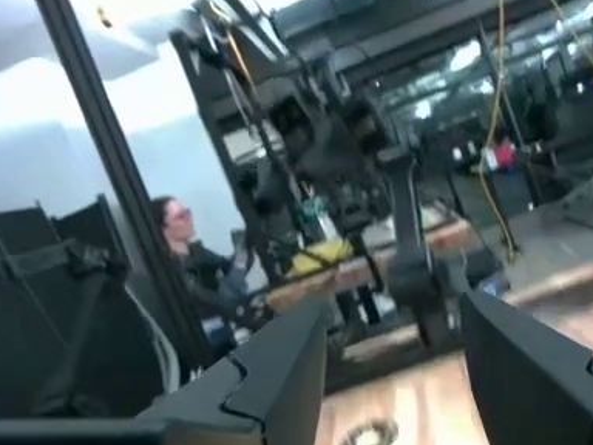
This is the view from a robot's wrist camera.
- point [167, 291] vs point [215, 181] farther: point [215, 181]
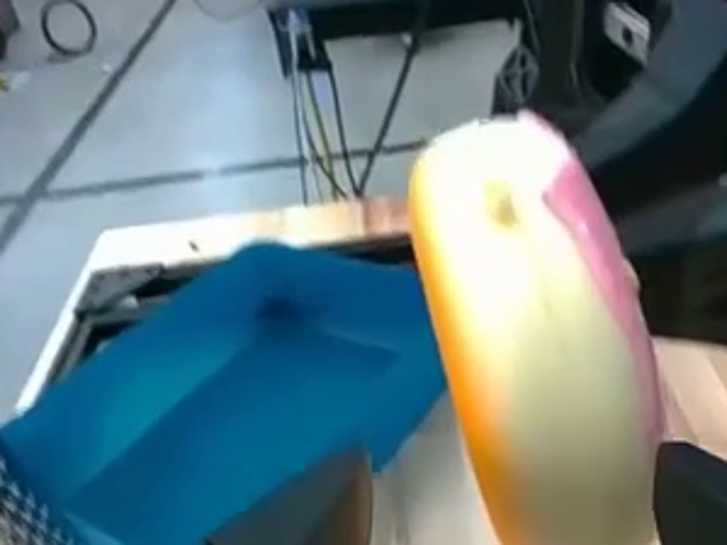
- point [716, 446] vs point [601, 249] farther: point [716, 446]
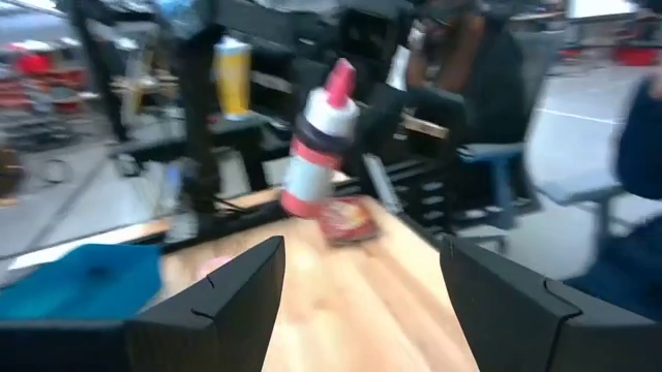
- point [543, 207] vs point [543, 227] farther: point [543, 227]
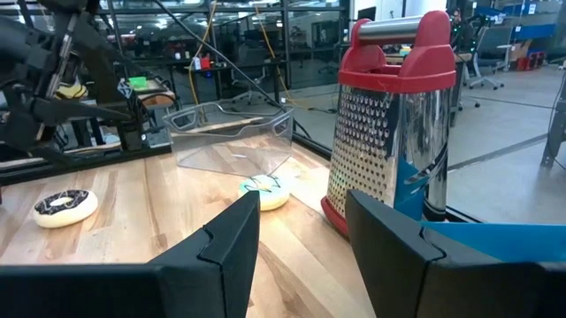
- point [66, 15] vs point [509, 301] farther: point [66, 15]
